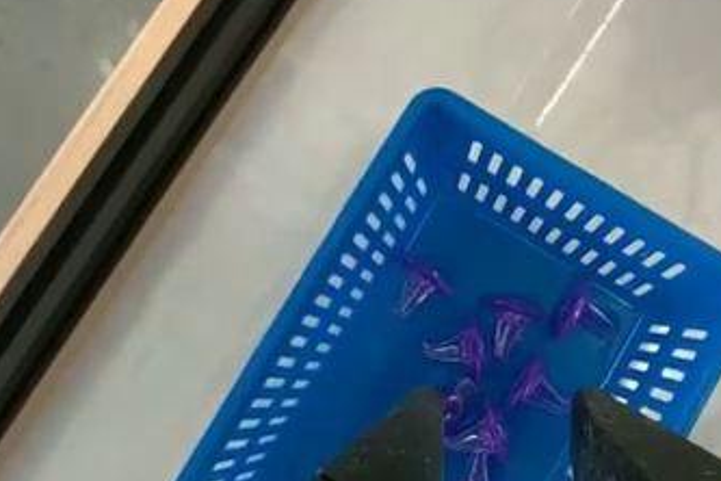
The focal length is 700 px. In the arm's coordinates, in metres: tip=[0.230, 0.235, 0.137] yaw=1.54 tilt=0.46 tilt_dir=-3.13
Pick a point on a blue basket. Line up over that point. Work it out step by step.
Blue basket: at (375, 365)
Going straight down, the gripper lands at: (485, 395)
Offset right in the image ≈ -0.038 m
Offset up in the image ≈ 0.011 m
Image right, in the arm's axes = (cos(yaw), sin(yaw)) = (cos(1.54), sin(1.54)) = (0.031, 1.000)
Image up, in the arm's axes = (-sin(yaw), cos(yaw)) = (-1.000, 0.031)
Move = offset right × image right + offset up × image up = -0.038 × (0.031, 1.000) + 0.011 × (-1.000, 0.031) = (-0.012, -0.038) m
Goal = tip + move = (0.230, 0.235) + (-0.012, -0.038) = (0.218, 0.197) m
Length of the move = √((-0.012)² + (-0.038)²) = 0.040 m
Lined up to begin with (within 0.02 m)? 0.040 ≥ 0.02, so no
